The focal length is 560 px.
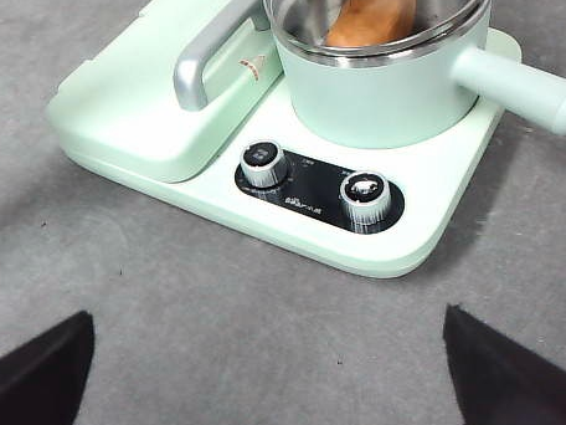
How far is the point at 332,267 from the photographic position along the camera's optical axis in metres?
0.431

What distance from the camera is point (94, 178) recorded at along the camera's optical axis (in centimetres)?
54.5

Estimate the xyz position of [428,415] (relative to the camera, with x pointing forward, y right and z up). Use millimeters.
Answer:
(354, 90, -125)

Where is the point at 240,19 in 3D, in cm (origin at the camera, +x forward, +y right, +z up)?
(44.6, -3.5, 15.6)

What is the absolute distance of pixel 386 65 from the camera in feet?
1.187

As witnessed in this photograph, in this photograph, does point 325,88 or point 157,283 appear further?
point 157,283

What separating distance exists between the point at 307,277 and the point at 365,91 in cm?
14.6

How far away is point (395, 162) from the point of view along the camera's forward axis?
41.3 cm

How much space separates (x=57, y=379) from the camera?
0.342 feet

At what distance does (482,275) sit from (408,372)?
90 mm

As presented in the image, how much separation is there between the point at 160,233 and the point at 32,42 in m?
0.410

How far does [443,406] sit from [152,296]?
0.752 ft

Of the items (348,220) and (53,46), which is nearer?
(348,220)

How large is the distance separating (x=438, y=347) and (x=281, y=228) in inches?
5.20

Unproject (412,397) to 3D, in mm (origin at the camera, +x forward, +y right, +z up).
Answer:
(362, 82, -117)

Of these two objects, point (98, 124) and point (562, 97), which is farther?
point (98, 124)

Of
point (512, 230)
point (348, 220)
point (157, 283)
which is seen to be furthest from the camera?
point (157, 283)

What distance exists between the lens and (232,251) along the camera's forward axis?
458 mm

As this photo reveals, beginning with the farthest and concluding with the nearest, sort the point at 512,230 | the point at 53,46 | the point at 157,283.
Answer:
the point at 53,46 → the point at 157,283 → the point at 512,230

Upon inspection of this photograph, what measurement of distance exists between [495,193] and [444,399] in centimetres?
17.1

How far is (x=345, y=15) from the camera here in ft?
1.326

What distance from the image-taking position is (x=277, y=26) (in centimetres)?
38.8

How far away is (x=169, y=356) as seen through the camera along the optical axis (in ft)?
1.349
